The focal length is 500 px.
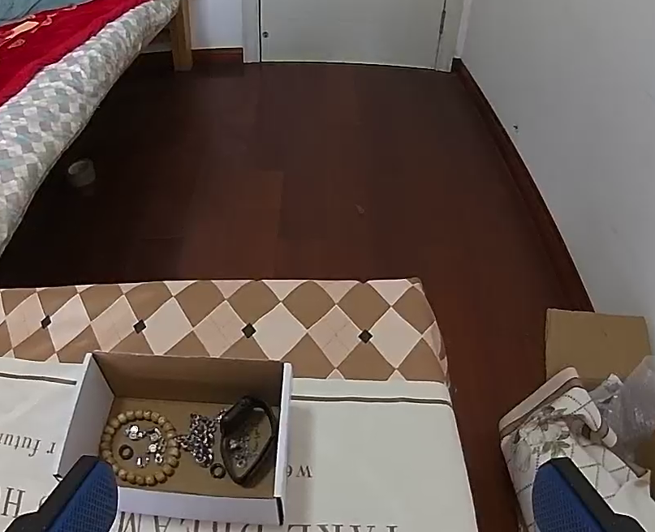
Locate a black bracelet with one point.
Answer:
(251,440)

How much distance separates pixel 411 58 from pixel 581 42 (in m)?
1.160

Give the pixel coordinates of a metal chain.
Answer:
(202,440)

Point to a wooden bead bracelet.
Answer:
[121, 420]

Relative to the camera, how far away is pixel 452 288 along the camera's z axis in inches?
47.25

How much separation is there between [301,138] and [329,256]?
0.585 meters

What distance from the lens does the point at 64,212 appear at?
53.06 inches

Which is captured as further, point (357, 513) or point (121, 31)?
point (121, 31)

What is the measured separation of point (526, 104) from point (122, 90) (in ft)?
5.225

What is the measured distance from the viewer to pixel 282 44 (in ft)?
6.838

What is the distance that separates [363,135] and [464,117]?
1.495ft

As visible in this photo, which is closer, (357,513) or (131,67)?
(357,513)

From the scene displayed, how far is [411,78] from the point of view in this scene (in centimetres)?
208.2

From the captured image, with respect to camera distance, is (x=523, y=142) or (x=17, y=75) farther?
(x=523, y=142)

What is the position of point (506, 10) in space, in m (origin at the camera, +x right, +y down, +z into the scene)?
(0.632, -0.927, 1.541)

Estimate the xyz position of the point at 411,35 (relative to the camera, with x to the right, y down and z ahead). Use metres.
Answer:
(0.373, -1.039, 2.054)

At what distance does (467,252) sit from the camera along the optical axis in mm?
1293

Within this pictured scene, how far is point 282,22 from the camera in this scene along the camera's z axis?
2011 mm

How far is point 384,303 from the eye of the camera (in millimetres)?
549

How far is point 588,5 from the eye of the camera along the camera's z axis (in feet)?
3.314
